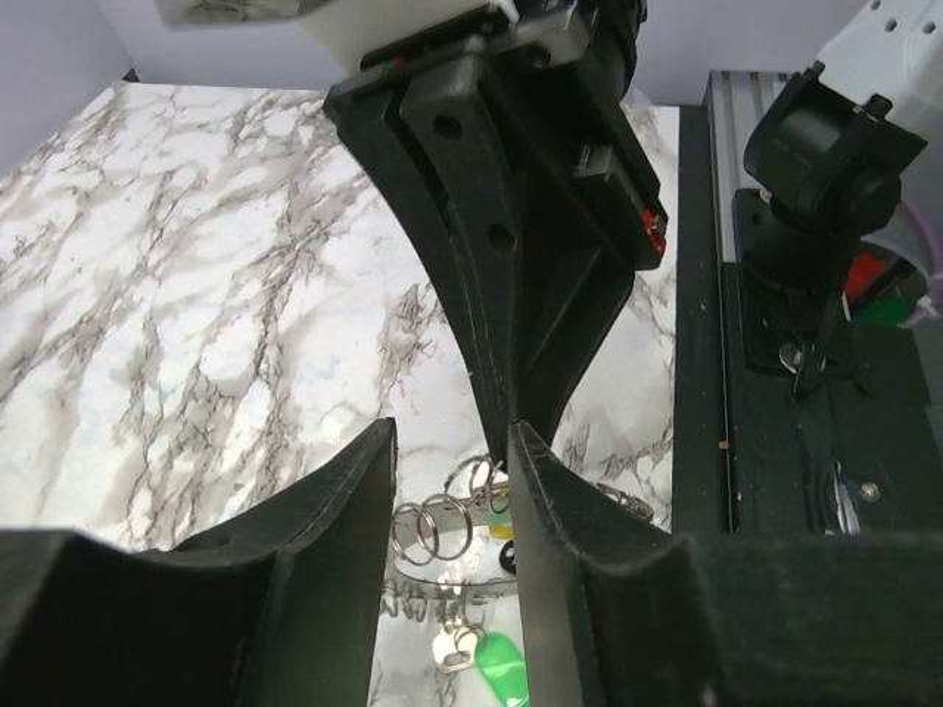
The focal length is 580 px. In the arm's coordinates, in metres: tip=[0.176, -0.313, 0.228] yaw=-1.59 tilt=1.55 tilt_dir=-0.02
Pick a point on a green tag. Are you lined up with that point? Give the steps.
Green tag: at (498, 662)
Where the gripper would land if lowered straight down: (502, 635)
Offset right in the image ≈ -0.003 m
Offset up in the image ≈ -0.013 m
Image right, in the arm's axes = (cos(yaw), sin(yaw)) = (cos(-1.59), sin(-1.59)) = (-0.019, -1.000)
Image up, in the arm's axes = (-sin(yaw), cos(yaw)) = (1.000, -0.019)
Move = offset right × image right + offset up × image up = -0.003 × (-0.019, -1.000) + (-0.013) × (1.000, -0.019) = (-0.013, 0.003) m
Target = tip + move = (0.176, -0.313) + (-0.013, 0.003) = (0.163, -0.310) m
Distance to move = √((-0.013)² + 0.003²) = 0.013 m
Lined up (within 0.02 m)? 0.013 < 0.02, so yes
